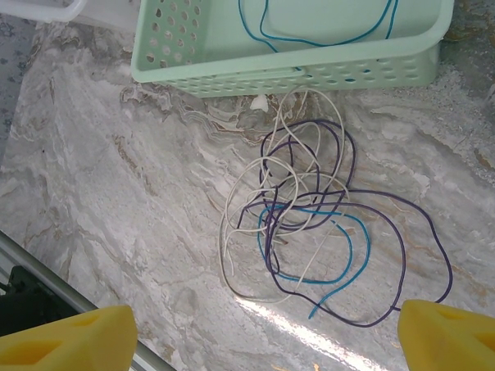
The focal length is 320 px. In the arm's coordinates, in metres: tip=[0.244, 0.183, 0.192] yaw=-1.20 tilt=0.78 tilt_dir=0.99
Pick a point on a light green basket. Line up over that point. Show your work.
Light green basket: at (193, 47)
Spot straight below the gripper: (381, 275)
Offset right in the picture ≈ -0.169 m
Offset up in the picture ≈ 0.238 m
Picture right, in the arm's axes = (cos(yaw), sin(yaw)) = (cos(-1.20), sin(-1.20)) = (0.362, -0.932)
Picture up, in the arm's axes = (-sin(yaw), cos(yaw)) = (0.932, 0.362)
Move = offset right * picture right + offset up * picture up = -0.169 * (0.362, -0.932) + 0.238 * (0.932, 0.362) = (0.161, 0.244) m
Goal = tip + move = (0.244, 0.183) + (0.161, 0.244) = (0.405, 0.427) m
Distance to move = sqrt(0.161^2 + 0.244^2) = 0.292 m
Lined up before moving (within 0.02 m)? 0.292 >= 0.02, so no
